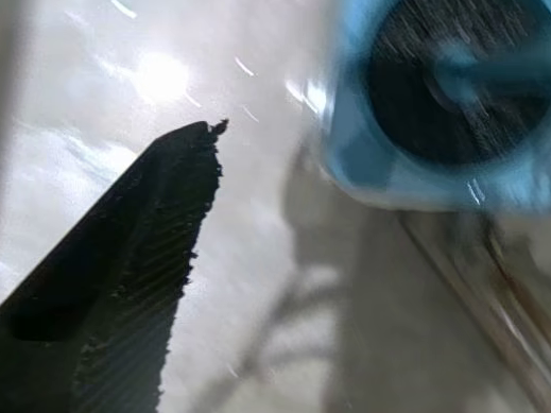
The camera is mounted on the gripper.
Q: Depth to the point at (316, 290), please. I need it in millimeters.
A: 431 mm
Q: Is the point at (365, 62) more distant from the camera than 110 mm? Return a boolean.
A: true
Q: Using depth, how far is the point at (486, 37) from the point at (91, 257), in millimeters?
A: 189 mm
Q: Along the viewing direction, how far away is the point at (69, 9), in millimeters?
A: 398 mm
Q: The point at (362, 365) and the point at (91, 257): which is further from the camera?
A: the point at (362, 365)
